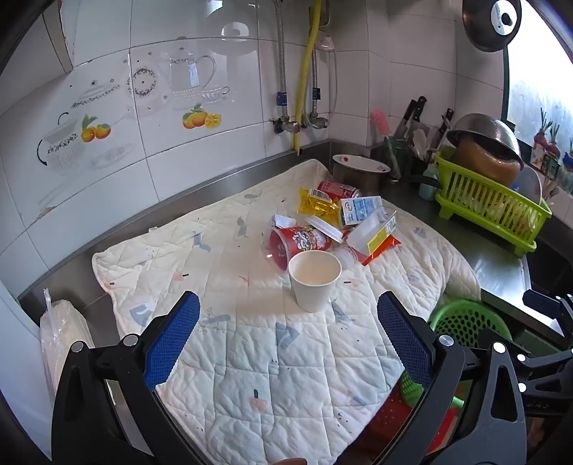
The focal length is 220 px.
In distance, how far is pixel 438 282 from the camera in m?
0.358

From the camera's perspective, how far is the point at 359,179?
0.586m

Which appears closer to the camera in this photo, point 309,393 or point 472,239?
point 309,393

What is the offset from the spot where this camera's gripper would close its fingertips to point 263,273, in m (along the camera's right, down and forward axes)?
(-0.047, 0.044, 0.280)

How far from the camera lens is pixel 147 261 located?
411 mm

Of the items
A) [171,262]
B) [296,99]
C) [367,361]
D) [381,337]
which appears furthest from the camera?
[296,99]

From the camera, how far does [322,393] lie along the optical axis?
0.747 feet

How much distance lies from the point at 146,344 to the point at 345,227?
0.462 metres

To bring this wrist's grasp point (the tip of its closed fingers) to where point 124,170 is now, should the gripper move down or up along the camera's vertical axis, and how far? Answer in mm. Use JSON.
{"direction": "up", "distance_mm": 157}

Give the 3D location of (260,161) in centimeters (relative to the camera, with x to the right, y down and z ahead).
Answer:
(-7.7, -19.3, 59.0)

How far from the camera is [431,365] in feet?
0.186

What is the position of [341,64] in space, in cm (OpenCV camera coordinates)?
(18.2, -57.5, 58.7)

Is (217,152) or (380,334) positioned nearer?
(380,334)

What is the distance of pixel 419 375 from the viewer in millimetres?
61

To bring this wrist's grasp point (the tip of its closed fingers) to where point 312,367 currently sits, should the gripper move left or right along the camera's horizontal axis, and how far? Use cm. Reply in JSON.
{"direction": "right", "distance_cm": 3.3}

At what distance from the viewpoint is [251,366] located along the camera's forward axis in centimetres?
26.4

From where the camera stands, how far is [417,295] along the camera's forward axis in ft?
1.113

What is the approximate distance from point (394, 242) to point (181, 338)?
0.446m

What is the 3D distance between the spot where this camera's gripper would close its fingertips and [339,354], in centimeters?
21.4

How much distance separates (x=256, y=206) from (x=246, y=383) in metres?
0.454

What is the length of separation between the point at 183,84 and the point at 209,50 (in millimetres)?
106

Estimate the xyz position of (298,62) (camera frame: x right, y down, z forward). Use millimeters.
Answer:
(29, -511, 522)

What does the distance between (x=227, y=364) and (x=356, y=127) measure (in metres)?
0.781

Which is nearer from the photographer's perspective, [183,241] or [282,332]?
[282,332]

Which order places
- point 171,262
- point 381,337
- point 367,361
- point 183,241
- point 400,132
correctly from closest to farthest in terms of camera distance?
point 367,361
point 381,337
point 171,262
point 183,241
point 400,132

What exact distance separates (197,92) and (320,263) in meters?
0.435

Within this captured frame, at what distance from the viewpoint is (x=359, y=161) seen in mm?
695
